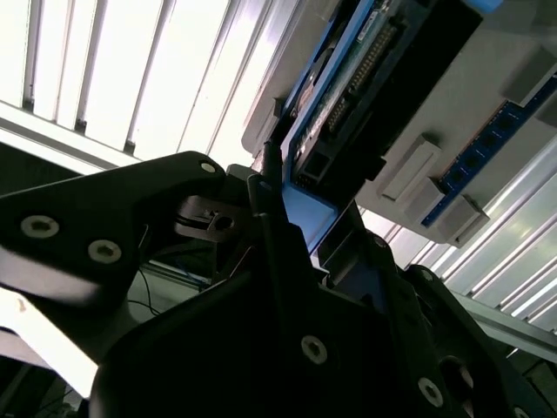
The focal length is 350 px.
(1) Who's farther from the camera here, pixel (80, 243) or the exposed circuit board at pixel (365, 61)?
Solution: The exposed circuit board at pixel (365, 61).
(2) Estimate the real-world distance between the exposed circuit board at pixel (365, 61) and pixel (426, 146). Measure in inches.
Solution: 6.8 in.
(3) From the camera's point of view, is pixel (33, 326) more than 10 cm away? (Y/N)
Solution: N.
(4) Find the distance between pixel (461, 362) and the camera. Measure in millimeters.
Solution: 89 mm.
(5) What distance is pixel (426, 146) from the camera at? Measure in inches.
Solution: 9.9 in.
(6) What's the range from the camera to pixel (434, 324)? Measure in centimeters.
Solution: 10.0 cm.
